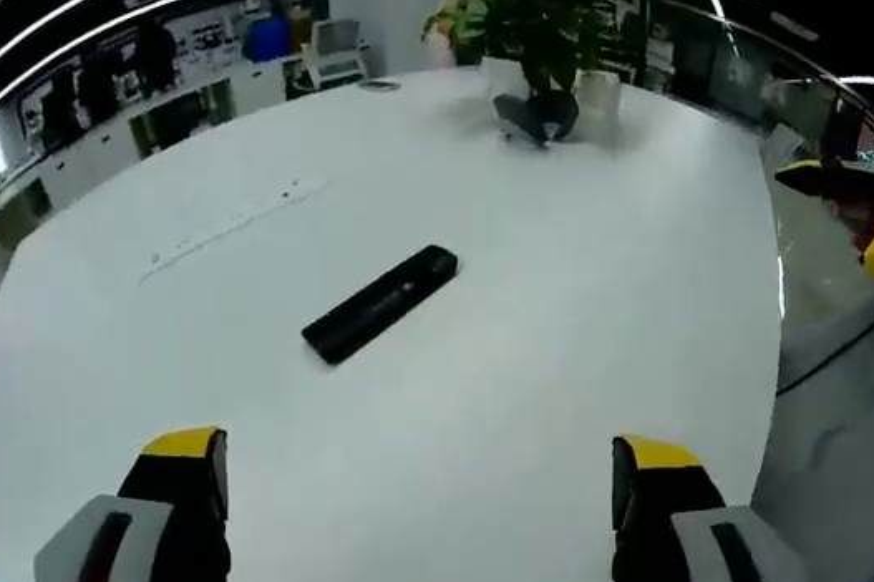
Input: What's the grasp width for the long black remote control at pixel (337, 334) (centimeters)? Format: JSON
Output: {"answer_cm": 3.9}
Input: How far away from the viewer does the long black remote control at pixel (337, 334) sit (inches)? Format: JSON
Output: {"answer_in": 10.3}
